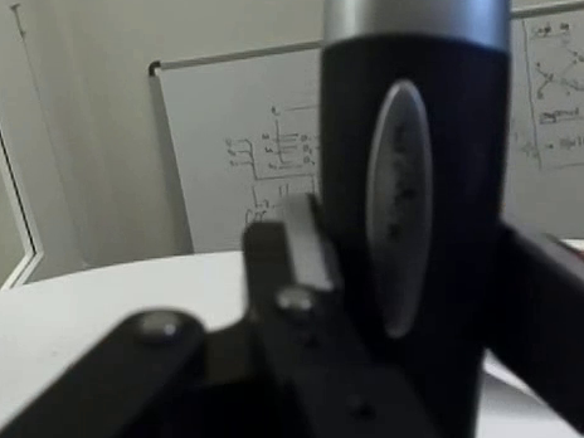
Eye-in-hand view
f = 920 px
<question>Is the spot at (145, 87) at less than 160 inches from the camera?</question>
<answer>yes</answer>
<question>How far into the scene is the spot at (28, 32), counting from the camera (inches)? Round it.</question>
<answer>Somewhere near 78 inches.</answer>
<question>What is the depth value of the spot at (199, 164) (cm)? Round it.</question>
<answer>Depth: 207 centimetres.</answer>
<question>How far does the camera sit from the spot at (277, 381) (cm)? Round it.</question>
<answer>Looks like 11 centimetres.</answer>
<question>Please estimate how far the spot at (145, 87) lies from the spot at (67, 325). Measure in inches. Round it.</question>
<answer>They're about 54 inches apart.</answer>
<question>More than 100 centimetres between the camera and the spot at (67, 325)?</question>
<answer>no</answer>
